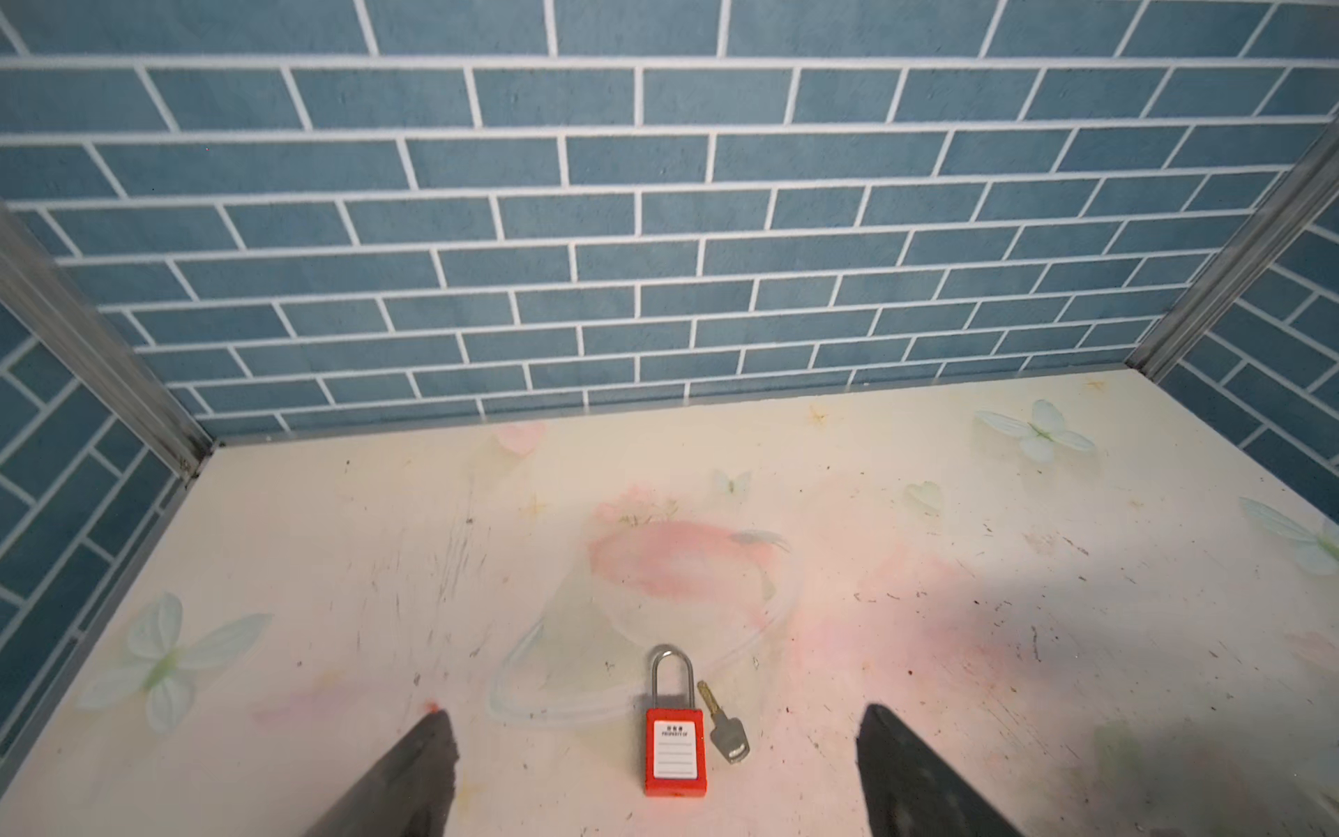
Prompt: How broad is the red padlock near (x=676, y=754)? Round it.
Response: About 4 cm

